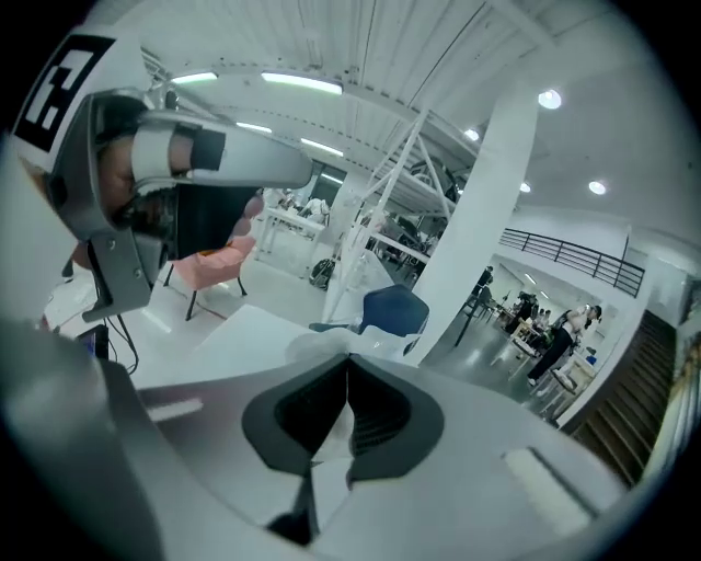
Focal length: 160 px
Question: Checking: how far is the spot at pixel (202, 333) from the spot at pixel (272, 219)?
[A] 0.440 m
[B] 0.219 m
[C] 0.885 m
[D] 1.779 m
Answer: D

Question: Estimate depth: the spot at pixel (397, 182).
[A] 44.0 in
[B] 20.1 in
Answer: A

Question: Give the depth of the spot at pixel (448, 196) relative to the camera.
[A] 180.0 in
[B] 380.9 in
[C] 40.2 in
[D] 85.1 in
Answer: C

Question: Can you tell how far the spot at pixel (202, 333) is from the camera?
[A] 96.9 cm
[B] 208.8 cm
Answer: A

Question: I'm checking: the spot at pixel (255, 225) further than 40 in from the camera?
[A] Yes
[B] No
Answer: A

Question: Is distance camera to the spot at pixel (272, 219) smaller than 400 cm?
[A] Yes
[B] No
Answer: A

